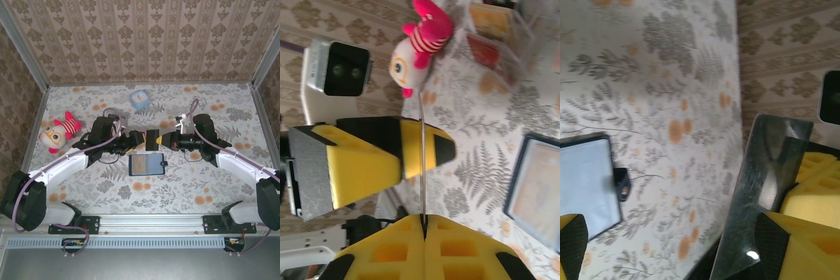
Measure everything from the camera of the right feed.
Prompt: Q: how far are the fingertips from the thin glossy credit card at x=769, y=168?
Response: 5.8 centimeters

